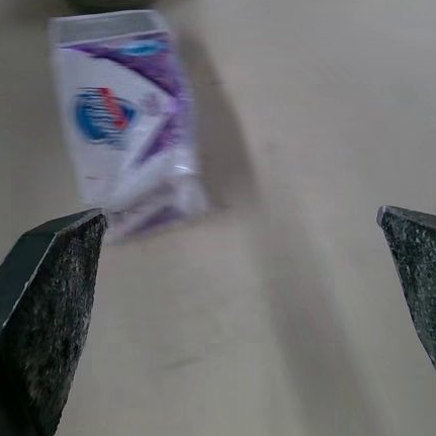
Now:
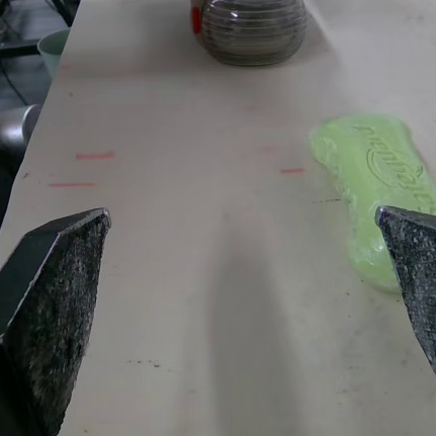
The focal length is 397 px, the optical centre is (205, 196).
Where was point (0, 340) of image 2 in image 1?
on the gripper
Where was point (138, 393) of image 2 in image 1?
out of view
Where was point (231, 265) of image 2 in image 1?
hidden
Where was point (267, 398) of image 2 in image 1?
hidden
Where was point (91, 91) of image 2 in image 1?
out of view
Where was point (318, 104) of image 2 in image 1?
hidden
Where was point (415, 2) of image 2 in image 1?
out of view
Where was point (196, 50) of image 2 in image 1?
out of view
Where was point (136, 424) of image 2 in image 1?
out of view
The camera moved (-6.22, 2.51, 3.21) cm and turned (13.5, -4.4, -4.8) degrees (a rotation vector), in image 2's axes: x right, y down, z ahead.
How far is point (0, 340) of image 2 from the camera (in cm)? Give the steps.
Same point in image 1: it moves with the camera, so can't triangulate
Depth ≈ 5.5 cm
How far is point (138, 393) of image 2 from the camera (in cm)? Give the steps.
Same point in image 1: out of view, so can't triangulate
Depth ≈ 12.2 cm
